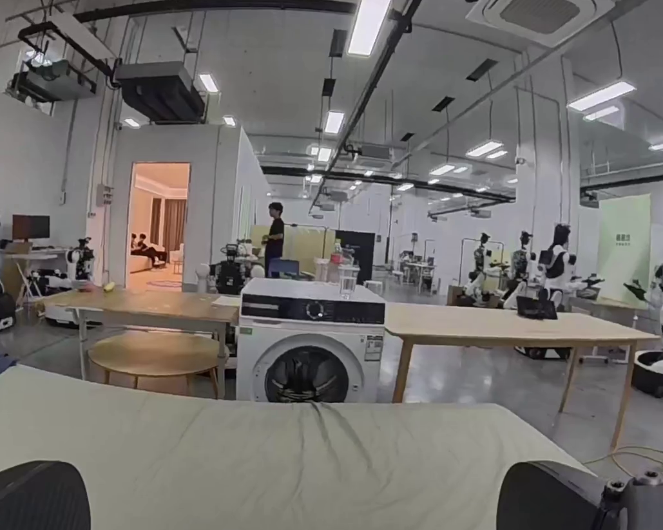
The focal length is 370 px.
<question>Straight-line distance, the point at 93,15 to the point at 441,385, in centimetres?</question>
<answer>It comes to 538.2 cm.</answer>
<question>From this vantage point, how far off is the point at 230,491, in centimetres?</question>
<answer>That's 58.8 cm.</answer>
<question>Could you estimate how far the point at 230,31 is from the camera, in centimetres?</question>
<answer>Looks like 589.1 cm.</answer>
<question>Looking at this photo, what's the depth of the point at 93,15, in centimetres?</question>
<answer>Roughly 300.1 cm from the viewpoint.</answer>
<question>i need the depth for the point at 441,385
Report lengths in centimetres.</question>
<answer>Roughly 295.7 cm from the viewpoint.</answer>
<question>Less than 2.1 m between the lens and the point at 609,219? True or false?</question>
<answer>false</answer>
